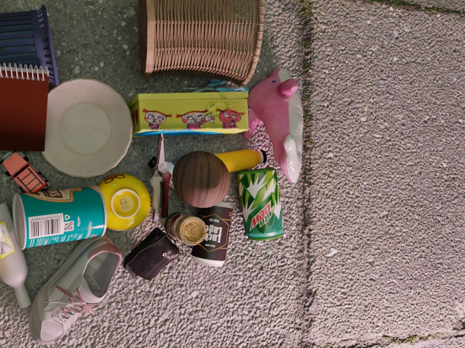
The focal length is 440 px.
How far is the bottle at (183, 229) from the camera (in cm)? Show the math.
Edge pixels: (165, 229), (206, 229)
Real span: about 8.1 cm
Span in the image = 206 - 165 = 41 px
Depth = focal length * real span / span in the image = 440 * 8.1 / 41 = 86.9 cm
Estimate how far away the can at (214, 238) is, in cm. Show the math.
Edge pixels: (221, 202), (212, 266)
Real span: about 13.3 cm
Span in the image = sqrt((221 - 212)^2 + (266 - 202)^2) = 65 px
Depth = focal length * real span / span in the image = 440 * 13.3 / 65 = 90.0 cm
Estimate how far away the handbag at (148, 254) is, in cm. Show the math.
Edge pixels: (130, 274), (169, 237)
Real span: about 10.5 cm
Span in the image = sqrt((169 - 130)^2 + (274 - 237)^2) = 54 px
Depth = focal length * real span / span in the image = 440 * 10.5 / 54 = 85.6 cm
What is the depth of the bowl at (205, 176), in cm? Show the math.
Edge pixels: (172, 179), (230, 179)
Real span: about 11.4 cm
Span in the image = 230 - 172 = 58 px
Depth = focal length * real span / span in the image = 440 * 11.4 / 58 = 86.5 cm
